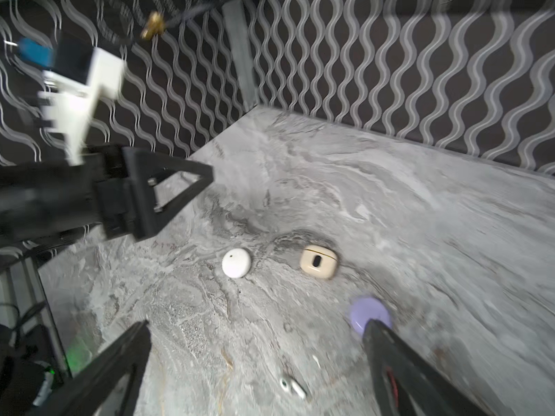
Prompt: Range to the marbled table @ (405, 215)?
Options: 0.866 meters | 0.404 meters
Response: 0.404 meters

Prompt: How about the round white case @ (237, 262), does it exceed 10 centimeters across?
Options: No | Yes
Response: No

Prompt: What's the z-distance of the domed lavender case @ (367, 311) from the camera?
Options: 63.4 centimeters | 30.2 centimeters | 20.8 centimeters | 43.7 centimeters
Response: 30.2 centimeters

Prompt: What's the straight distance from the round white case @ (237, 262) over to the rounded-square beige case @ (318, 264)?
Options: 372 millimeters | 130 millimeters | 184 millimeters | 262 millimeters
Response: 130 millimeters

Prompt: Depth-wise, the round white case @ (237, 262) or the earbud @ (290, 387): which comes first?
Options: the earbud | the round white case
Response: the earbud

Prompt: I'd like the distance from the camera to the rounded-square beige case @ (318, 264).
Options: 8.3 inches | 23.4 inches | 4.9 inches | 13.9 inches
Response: 13.9 inches

